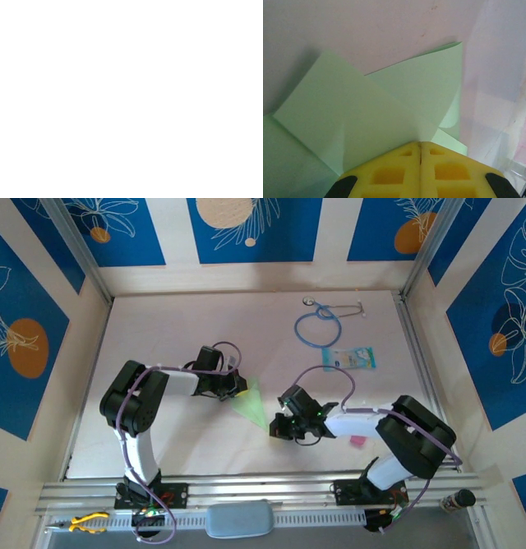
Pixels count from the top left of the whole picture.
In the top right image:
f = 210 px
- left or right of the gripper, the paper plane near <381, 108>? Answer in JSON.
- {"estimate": "left"}
